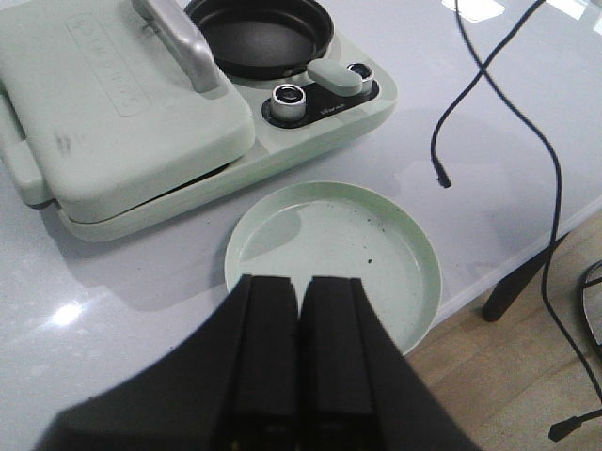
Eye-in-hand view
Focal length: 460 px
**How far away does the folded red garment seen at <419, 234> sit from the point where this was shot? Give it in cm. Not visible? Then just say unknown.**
unknown

**For this photo, is the spot at <93, 360> or the spot at <343, 189> closer to the camera?**
spot at <93, 360>

**Depth of the spot at <411, 341> from the viewer? Give it in cm.**
36.2

